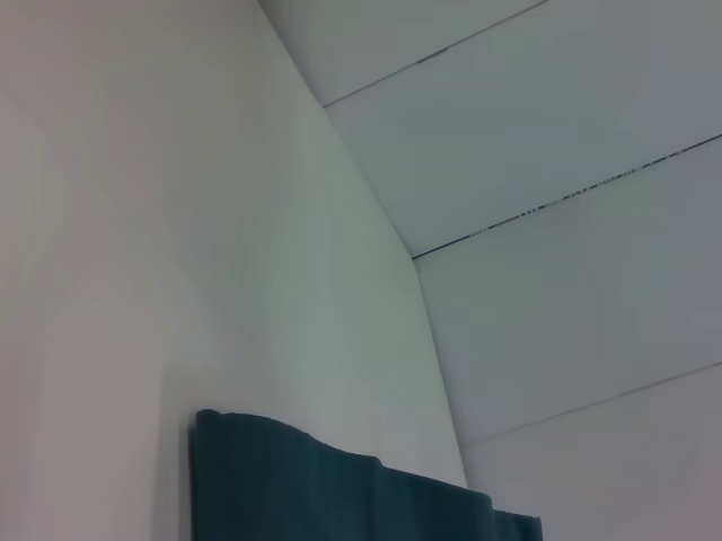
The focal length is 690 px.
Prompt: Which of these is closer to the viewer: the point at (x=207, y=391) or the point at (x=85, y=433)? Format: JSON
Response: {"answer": "point at (x=85, y=433)"}

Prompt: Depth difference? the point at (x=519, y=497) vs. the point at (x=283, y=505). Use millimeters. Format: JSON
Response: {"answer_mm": 570}

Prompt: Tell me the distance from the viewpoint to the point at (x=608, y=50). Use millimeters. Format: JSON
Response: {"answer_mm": 984}

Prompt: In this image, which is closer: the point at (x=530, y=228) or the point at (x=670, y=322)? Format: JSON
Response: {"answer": "point at (x=670, y=322)"}

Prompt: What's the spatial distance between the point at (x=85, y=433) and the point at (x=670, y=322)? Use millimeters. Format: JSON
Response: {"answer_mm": 891}

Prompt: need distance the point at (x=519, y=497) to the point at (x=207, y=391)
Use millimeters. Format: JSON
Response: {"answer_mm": 669}

